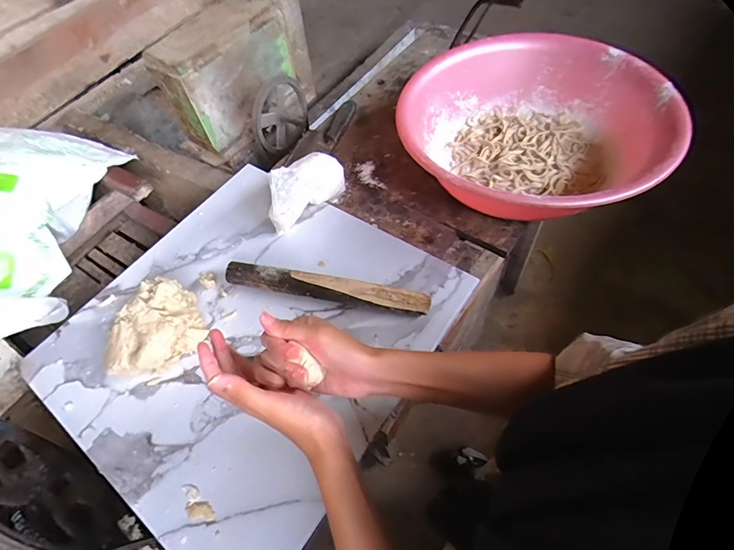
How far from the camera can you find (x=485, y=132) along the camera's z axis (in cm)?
75.0

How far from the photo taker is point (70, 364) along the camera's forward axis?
580mm

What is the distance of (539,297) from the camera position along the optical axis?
1.537m

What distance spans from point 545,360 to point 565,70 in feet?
1.972

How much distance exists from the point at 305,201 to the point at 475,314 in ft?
2.434

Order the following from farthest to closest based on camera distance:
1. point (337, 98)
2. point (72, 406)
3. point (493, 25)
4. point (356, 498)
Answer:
1. point (337, 98)
2. point (493, 25)
3. point (72, 406)
4. point (356, 498)

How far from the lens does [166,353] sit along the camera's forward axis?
53.1 cm

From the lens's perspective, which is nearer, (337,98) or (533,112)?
(533,112)

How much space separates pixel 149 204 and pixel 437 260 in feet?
3.663

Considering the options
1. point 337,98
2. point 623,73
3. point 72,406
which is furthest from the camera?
point 337,98

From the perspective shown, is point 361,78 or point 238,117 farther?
point 361,78

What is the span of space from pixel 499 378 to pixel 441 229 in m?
0.337

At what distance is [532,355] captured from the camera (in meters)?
0.385

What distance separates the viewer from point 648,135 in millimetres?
644

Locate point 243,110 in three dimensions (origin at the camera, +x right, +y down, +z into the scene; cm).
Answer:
(-33.4, -44.7, 107.8)

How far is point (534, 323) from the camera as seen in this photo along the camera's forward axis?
1515 millimetres

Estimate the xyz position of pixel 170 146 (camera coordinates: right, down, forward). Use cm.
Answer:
(-85.2, -55.9, 172.9)

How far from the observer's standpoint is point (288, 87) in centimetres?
104.1

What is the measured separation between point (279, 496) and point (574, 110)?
799 mm

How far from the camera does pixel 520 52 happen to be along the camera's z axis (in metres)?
0.735

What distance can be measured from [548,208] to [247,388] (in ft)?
1.434

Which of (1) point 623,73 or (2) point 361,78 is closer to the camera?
(1) point 623,73

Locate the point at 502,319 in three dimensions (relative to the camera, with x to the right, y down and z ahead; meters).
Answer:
(0.511, 0.169, 1.499)
